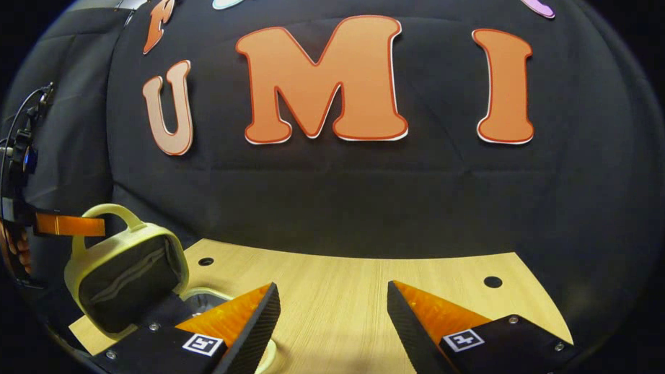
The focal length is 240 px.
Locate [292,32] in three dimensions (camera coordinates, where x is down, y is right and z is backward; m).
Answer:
(-0.399, -0.089, -0.412)

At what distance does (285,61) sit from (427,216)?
536 millimetres

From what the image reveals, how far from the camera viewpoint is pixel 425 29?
352mm

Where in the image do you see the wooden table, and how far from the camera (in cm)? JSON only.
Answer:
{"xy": [340, 323], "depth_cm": 43.2}

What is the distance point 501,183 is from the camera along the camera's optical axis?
17.94 inches

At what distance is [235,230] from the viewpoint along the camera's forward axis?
692 mm

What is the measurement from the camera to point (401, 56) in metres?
0.391

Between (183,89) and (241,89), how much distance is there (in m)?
0.214

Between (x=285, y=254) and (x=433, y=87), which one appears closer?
(x=433, y=87)

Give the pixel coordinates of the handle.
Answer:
[128, 216]

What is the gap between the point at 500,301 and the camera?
403 millimetres

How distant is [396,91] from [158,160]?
77.7 centimetres

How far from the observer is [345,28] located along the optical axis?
15.12 inches

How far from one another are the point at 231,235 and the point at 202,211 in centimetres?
13.2

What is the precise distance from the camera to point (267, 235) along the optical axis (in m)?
0.678

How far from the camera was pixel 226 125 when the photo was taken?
0.542 metres

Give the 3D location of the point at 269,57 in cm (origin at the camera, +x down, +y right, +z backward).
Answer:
(-33.9, -14.4, -44.5)

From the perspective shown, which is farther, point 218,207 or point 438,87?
point 218,207

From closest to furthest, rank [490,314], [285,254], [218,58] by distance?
[490,314] → [218,58] → [285,254]
